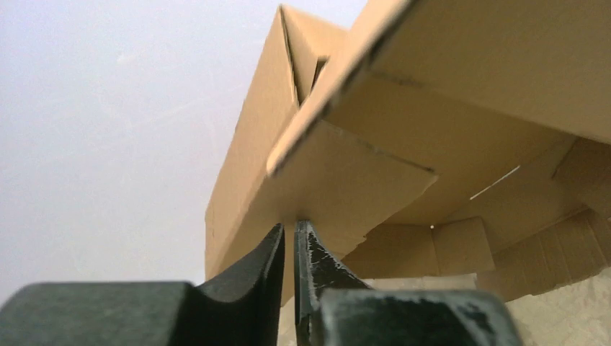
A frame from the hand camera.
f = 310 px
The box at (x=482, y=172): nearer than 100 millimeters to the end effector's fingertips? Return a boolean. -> False
